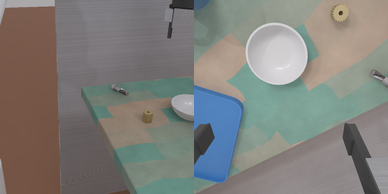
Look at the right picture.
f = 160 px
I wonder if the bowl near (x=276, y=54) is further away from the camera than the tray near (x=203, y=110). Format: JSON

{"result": false}

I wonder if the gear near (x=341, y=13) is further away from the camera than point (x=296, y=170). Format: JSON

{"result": false}

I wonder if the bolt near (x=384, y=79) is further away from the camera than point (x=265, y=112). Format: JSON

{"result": false}

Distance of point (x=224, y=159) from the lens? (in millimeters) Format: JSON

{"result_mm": 414}

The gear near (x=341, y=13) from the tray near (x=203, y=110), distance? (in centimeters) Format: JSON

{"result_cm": 31.4}

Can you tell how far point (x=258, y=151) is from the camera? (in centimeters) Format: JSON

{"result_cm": 39.7}

